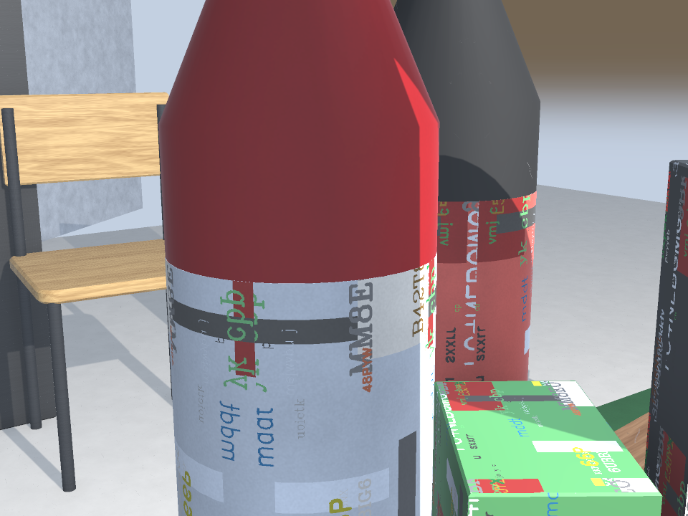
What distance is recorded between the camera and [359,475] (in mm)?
216

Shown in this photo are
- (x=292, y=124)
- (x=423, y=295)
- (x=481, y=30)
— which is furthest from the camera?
(x=481, y=30)

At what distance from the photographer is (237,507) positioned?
8.59 inches

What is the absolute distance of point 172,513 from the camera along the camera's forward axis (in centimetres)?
176.7

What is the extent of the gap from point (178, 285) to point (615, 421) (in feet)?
1.14

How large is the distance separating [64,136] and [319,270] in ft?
6.66

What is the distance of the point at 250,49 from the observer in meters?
0.20

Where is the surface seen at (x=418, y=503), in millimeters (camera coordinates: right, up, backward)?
(21, -68, -234)

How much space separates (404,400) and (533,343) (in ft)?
8.86

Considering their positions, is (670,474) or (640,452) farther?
(640,452)

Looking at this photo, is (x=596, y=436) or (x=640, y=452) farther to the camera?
(x=640, y=452)

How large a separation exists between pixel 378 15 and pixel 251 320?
0.08 m

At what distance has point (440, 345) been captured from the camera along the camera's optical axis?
0.33m

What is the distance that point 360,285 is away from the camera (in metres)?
0.20

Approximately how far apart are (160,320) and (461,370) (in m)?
2.88

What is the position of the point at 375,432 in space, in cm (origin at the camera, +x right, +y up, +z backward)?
(0.8, -4.5, -21.6)

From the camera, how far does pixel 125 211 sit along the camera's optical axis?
5.37 m

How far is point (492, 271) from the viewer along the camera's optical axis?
1.074 feet

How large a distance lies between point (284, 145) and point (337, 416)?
69 mm

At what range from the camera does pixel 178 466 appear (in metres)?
0.24

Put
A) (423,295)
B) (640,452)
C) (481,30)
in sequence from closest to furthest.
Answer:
(423,295)
(481,30)
(640,452)

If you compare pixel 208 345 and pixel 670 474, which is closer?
pixel 208 345

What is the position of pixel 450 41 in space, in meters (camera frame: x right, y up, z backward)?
(0.040, 0.081, -0.315)
